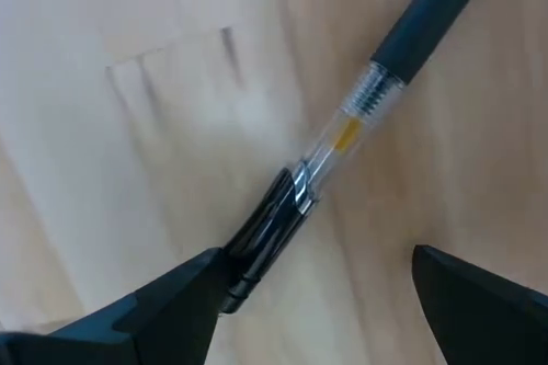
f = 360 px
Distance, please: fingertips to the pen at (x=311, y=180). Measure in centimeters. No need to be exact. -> It measures 3 centimeters.
